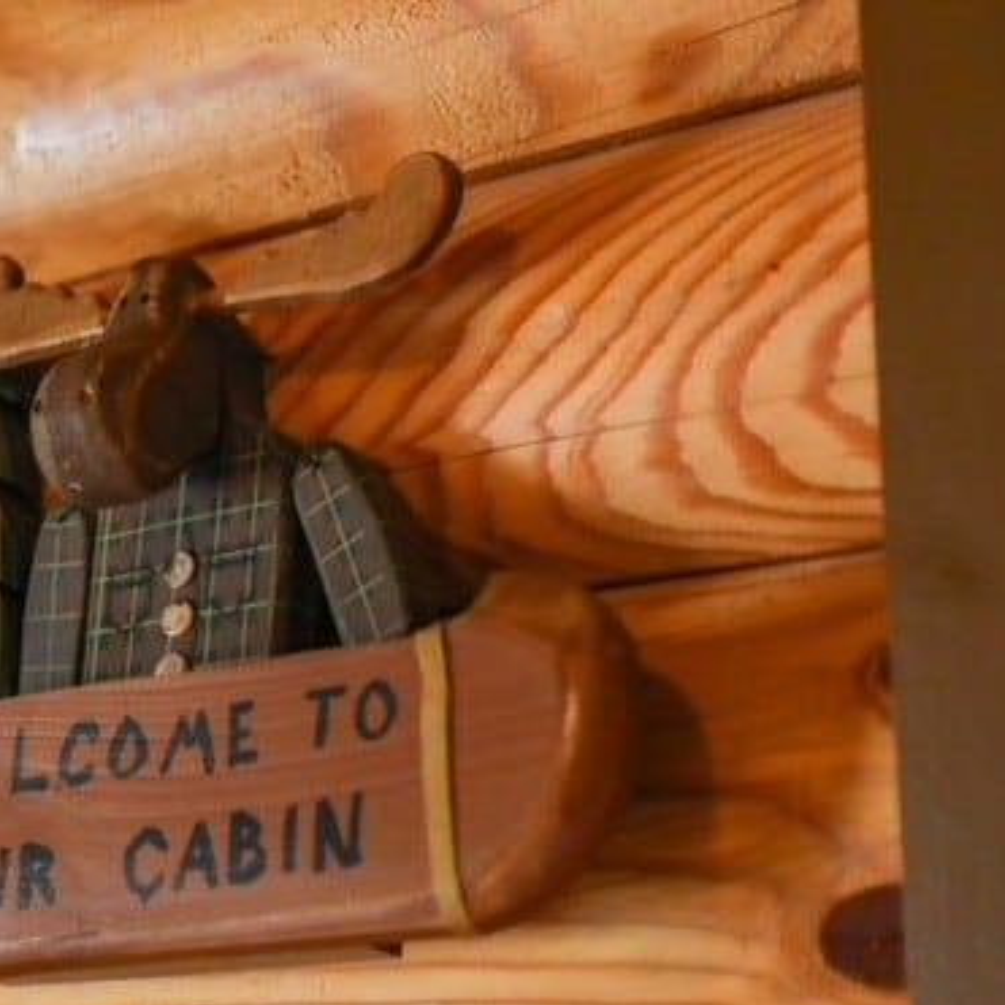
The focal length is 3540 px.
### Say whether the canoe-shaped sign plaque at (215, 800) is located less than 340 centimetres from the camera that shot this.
Yep

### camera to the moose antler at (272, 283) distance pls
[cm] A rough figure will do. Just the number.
148

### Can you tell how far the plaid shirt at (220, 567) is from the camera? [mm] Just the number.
1486

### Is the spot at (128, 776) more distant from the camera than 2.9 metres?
Nope

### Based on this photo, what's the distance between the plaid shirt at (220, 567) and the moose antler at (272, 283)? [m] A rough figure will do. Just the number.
0.12

